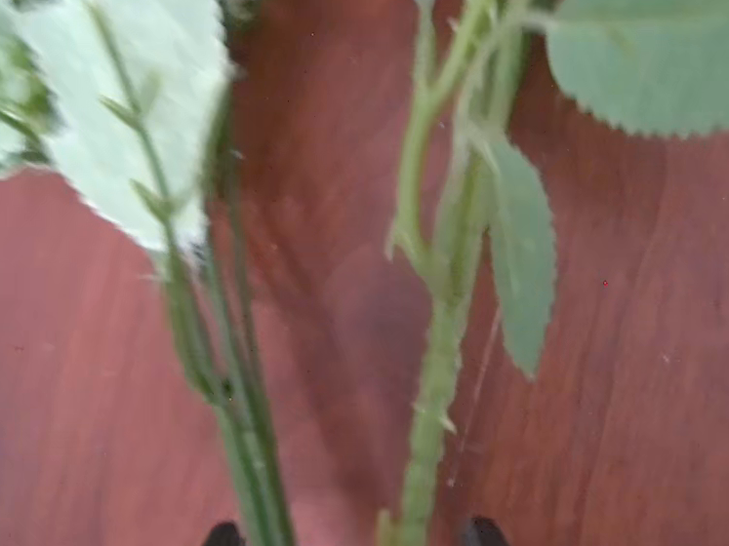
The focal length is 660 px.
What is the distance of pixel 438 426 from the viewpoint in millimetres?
128

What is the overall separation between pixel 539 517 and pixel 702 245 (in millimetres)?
56

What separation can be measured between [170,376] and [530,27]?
10.3 cm

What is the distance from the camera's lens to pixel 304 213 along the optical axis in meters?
0.14

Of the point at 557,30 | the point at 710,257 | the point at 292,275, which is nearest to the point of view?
the point at 557,30

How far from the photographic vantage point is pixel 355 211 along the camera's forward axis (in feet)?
0.46

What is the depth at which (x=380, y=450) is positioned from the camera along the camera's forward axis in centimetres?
13.7

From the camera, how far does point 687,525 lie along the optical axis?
0.401 ft

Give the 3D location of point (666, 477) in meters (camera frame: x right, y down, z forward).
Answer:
(0.054, 0.033, 0.123)

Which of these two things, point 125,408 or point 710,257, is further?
point 125,408

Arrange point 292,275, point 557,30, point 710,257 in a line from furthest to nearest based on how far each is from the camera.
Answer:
point 292,275 > point 710,257 > point 557,30

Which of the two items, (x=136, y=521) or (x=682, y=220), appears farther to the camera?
(x=136, y=521)

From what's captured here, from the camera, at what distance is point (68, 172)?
119mm

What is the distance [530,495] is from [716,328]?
4.5 centimetres

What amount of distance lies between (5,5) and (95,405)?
8.4 centimetres

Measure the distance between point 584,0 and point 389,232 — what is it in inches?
2.41

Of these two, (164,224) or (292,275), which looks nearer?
(164,224)

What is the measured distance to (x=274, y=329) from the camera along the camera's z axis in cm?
14.4

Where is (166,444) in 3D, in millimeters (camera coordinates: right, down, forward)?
(-44, 34, 149)

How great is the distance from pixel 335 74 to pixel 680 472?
10.0 cm

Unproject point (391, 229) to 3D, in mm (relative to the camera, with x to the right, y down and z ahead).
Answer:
(5, -9, 138)

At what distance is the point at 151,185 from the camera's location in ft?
0.37

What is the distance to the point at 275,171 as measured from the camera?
0.15m
